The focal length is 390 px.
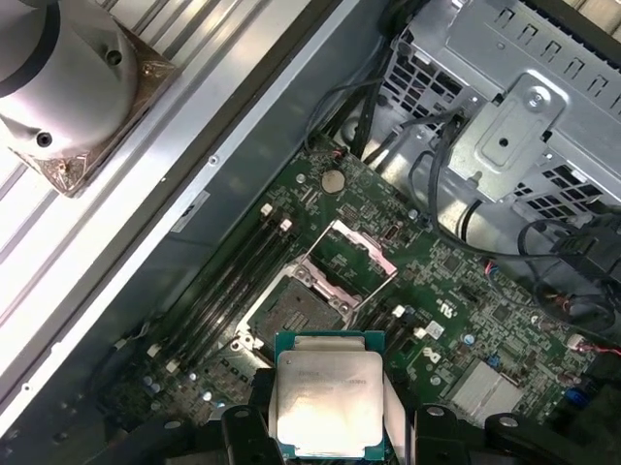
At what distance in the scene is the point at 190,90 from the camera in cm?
36.3

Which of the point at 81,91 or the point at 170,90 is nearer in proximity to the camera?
the point at 81,91

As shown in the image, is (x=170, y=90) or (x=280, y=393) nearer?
(x=280, y=393)

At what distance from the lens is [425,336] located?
12.70 inches

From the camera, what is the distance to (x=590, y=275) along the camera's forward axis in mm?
269

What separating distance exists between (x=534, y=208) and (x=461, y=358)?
0.14 meters

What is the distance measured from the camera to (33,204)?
14.27 inches

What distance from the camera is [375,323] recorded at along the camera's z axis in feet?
1.05

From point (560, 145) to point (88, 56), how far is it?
352 mm

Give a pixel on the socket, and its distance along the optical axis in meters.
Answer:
[296,312], 0.323 meters

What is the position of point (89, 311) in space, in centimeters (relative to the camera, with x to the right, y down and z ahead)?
(-10.3, 3.5, 18.0)

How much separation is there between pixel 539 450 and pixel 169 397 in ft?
0.98

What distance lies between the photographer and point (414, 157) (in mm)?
347

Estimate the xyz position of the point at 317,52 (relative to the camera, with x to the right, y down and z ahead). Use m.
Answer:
(0.005, -0.091, 0.189)

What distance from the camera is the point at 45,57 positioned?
0.879 ft

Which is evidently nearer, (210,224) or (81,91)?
(210,224)

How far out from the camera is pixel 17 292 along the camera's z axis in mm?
357

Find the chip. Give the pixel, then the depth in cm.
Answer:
(329, 399), 15.3 cm

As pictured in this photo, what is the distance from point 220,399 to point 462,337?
209 millimetres
